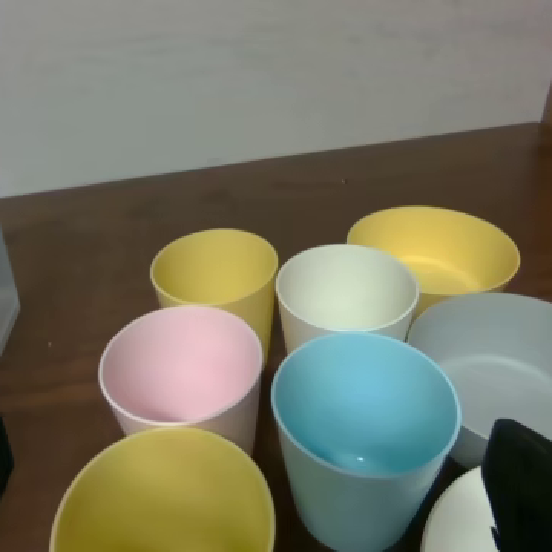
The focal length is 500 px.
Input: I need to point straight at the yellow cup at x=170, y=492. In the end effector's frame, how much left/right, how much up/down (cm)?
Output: 3 cm left, then 10 cm down
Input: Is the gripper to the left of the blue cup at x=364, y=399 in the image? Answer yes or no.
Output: Yes
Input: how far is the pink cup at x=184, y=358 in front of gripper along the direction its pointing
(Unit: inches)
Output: Around 6 in
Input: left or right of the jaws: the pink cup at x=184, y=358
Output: Left
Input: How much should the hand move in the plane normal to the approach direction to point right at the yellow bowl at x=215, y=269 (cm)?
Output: 2 cm left, then 6 cm down
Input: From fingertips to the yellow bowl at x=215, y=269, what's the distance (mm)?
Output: Around 242 mm
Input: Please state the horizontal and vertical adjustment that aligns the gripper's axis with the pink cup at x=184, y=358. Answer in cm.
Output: 3 cm left, then 9 cm down
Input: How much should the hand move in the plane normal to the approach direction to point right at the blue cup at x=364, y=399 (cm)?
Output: 6 cm right, then 9 cm down
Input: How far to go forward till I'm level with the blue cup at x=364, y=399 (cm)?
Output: Around 13 cm
